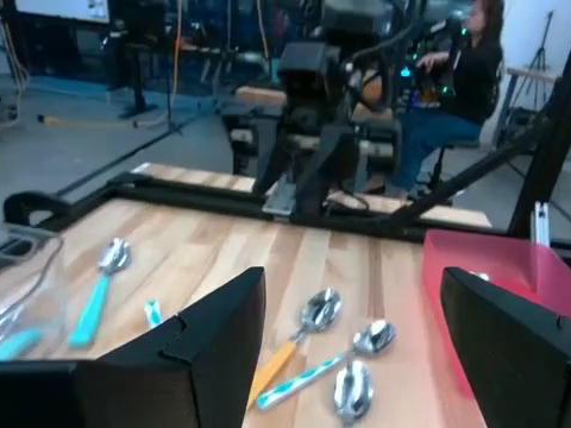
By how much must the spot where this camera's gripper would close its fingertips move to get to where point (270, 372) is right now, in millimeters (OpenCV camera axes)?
(-34, 138, 277)

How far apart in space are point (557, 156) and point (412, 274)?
0.955 ft

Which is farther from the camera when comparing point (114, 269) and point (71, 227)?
point (71, 227)

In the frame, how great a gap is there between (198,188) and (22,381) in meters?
0.732

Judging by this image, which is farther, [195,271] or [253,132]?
[195,271]

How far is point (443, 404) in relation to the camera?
0.363m

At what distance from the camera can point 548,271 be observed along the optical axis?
517 millimetres

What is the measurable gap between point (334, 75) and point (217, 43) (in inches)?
167.16

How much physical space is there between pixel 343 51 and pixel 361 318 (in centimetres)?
30.9

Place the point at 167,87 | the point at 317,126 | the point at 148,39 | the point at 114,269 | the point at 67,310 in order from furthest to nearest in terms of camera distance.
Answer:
1. the point at 167,87
2. the point at 148,39
3. the point at 114,269
4. the point at 67,310
5. the point at 317,126

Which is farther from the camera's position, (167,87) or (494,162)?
(167,87)

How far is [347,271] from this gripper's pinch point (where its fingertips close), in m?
0.469

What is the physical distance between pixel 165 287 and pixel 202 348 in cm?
46.9

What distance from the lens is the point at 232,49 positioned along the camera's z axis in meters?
4.157

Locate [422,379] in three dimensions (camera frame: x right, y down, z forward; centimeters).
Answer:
(14.5, 17.5, 39.1)

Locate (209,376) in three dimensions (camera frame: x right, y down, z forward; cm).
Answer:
(-1.3, 2.8, 6.7)

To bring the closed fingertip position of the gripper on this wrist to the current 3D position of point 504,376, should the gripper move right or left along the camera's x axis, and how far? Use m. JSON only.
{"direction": "right", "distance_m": 0.024}

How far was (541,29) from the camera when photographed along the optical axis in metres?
4.224

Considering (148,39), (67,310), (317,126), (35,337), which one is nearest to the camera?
(317,126)

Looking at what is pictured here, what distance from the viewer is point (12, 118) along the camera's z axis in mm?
3733

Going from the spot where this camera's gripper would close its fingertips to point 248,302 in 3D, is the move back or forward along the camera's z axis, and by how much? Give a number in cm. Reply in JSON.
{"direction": "back", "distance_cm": 2.2}

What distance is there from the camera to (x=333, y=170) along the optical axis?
0.359 m

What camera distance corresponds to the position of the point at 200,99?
4734mm

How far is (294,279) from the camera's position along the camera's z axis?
0.540 meters

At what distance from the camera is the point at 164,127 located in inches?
159.91

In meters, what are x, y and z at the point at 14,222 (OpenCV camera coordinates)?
(-0.414, 0.014, 0.625)

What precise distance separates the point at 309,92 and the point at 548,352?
1.088 feet
